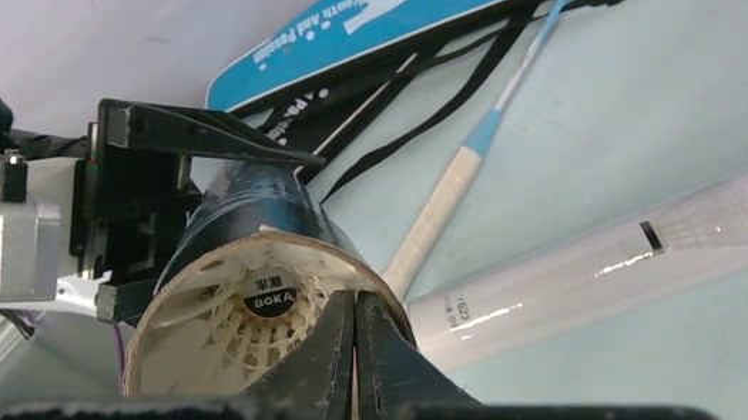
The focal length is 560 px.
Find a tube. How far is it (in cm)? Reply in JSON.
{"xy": [744, 222], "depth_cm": 35.3}
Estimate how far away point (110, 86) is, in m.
0.707
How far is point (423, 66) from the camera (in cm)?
60.8
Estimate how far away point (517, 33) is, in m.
0.572
